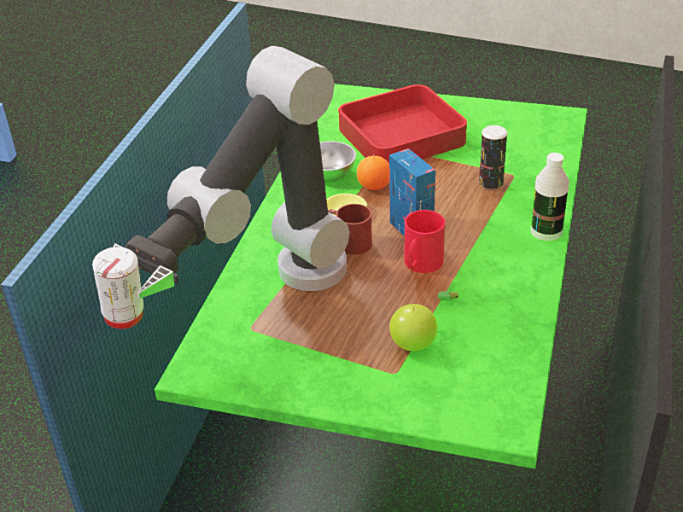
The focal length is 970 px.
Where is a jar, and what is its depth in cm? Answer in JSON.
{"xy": [119, 287], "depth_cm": 150.8}
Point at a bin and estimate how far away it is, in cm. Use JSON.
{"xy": [402, 123], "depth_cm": 232.4}
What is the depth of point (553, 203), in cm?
189.1
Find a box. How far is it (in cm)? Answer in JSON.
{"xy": [409, 187], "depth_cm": 188.2}
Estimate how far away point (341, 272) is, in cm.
185.8
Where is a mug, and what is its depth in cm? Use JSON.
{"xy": [424, 241], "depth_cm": 183.1}
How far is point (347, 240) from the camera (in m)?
1.841
